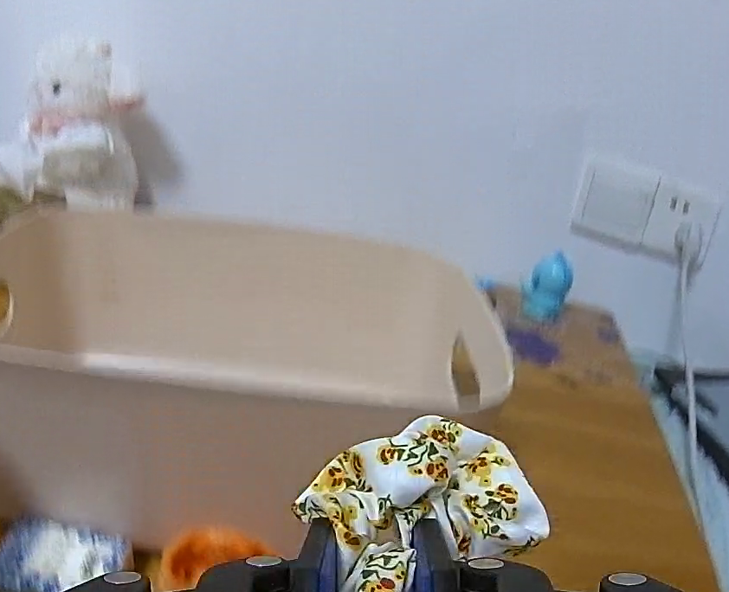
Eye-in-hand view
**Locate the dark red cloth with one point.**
I can't see the dark red cloth here.

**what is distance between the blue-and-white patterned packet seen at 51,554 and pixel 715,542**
53.1 centimeters

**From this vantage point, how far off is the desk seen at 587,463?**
45.0 centimeters

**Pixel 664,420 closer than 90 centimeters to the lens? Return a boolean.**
true

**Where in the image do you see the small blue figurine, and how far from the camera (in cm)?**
550,285, 67.2 centimeters

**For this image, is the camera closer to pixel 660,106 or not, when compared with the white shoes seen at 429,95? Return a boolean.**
I can't find the white shoes in this picture.

